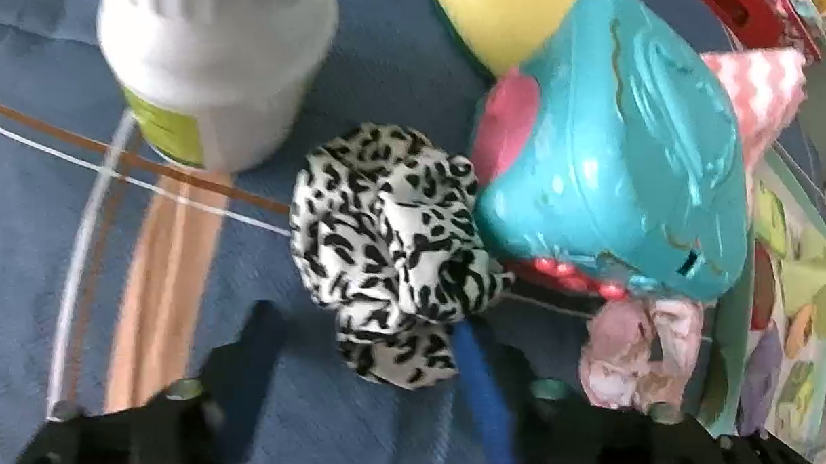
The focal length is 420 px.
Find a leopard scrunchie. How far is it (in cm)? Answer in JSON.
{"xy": [398, 255], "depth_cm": 10.4}
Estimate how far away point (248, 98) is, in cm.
8.6
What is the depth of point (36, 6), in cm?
12.5
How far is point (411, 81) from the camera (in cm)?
15.9
